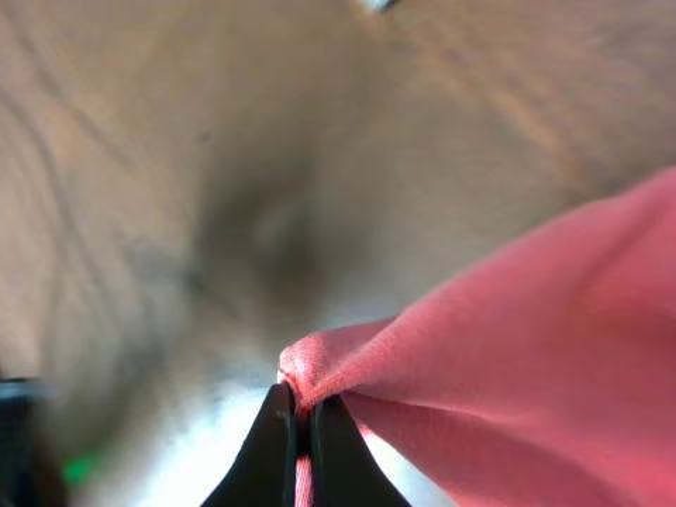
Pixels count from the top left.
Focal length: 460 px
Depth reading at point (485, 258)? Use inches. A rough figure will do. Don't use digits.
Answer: ten inches
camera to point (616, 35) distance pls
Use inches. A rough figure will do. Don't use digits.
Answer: ten inches
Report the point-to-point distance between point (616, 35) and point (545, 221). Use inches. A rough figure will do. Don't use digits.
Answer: four inches
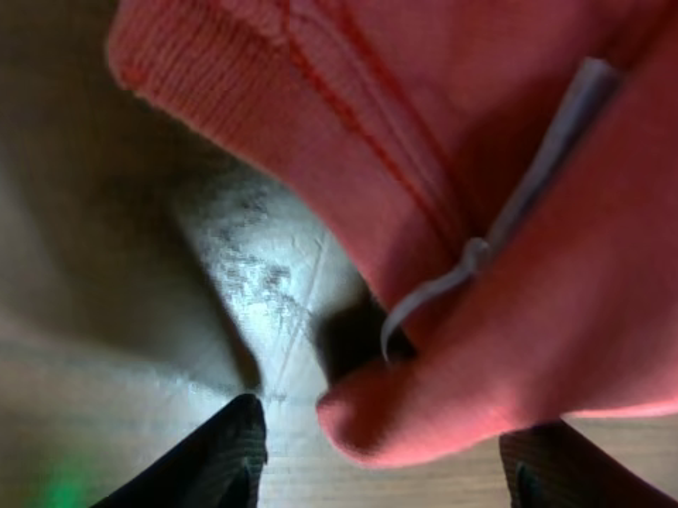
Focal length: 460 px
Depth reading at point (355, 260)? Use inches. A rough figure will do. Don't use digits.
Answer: three inches
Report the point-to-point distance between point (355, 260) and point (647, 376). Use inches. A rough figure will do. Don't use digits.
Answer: two inches
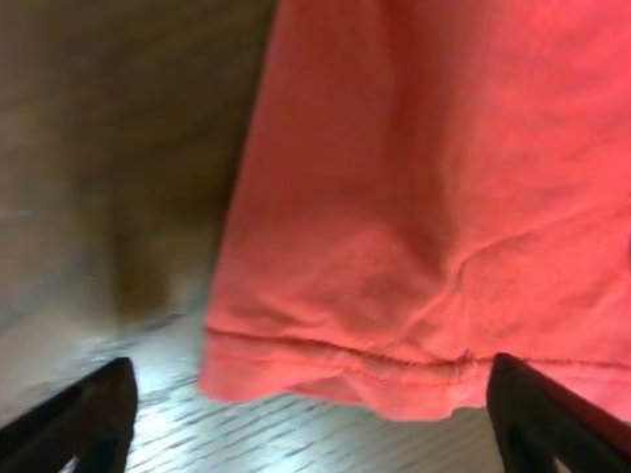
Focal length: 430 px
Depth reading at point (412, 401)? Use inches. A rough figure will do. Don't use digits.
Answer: five inches
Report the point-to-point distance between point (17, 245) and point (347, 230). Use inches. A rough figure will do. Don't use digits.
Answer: three inches
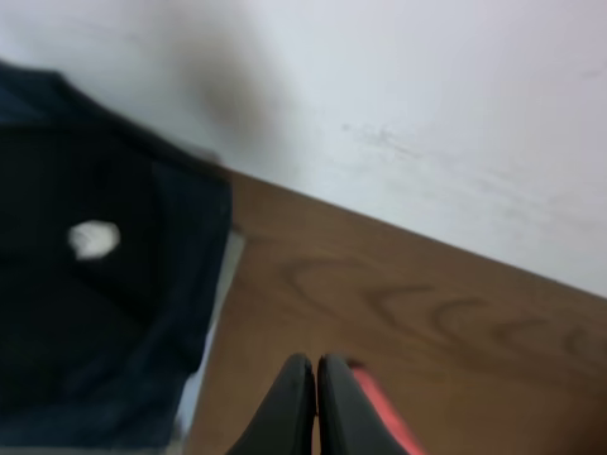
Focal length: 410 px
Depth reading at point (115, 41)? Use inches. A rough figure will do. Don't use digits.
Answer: twelve inches
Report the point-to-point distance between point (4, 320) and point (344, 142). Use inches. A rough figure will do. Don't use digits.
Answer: twelve inches
